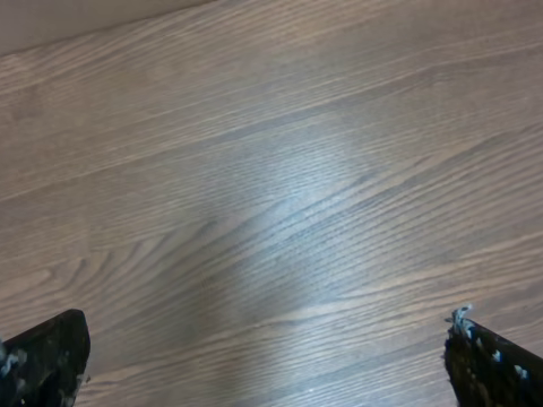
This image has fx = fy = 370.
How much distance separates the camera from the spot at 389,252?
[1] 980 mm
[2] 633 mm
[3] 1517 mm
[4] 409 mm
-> 4
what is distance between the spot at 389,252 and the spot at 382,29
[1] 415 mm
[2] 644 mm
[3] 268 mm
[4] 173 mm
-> 3
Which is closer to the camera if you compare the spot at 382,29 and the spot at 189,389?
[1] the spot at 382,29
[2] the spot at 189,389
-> 2
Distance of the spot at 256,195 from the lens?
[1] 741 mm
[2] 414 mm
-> 2
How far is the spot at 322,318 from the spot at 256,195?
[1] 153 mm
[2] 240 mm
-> 1
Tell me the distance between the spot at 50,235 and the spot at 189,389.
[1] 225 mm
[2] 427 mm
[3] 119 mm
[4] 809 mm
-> 1
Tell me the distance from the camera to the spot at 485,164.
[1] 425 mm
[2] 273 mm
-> 1
